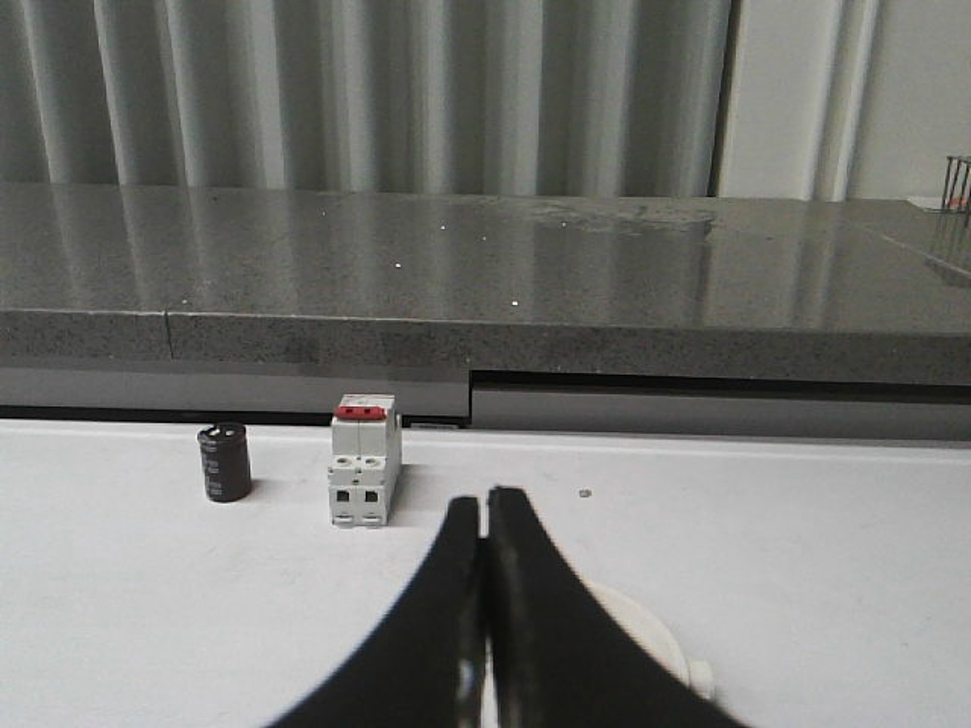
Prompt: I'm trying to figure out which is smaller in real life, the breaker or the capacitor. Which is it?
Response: The capacitor.

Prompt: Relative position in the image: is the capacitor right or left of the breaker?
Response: Left.

